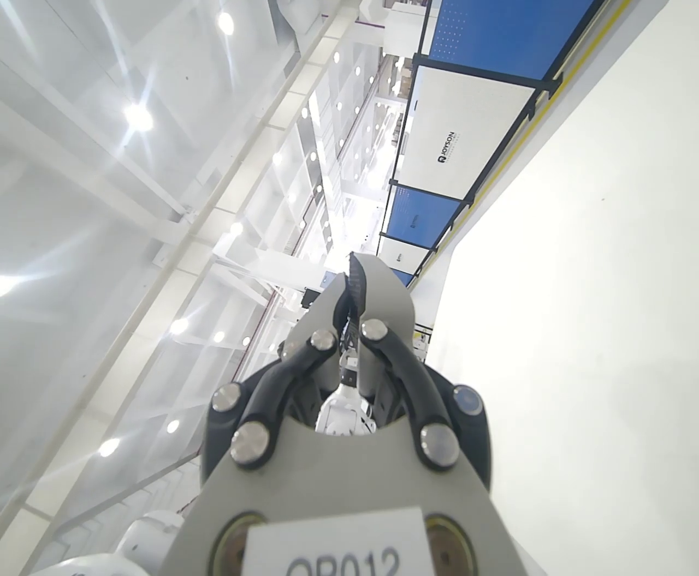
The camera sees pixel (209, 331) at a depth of 389.7 cm.
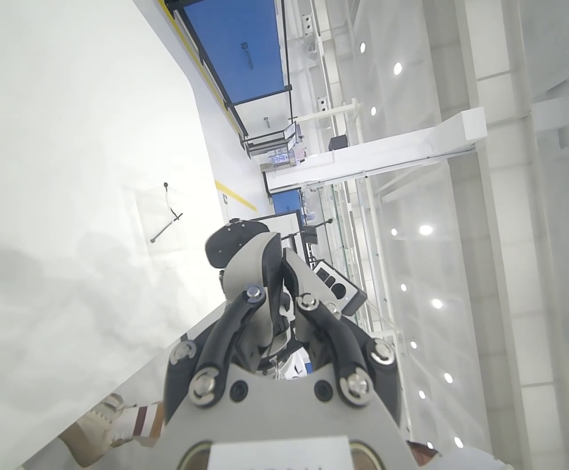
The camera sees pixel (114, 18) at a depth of 27.6 cm.
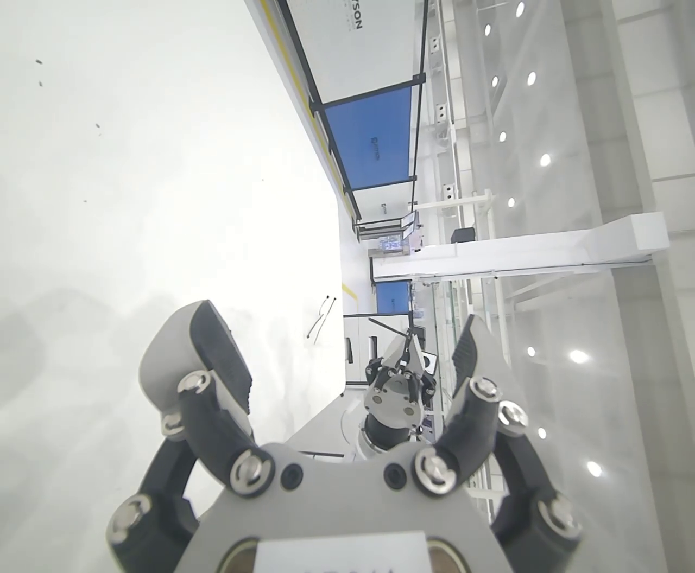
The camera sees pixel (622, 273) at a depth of 278.8 cm.
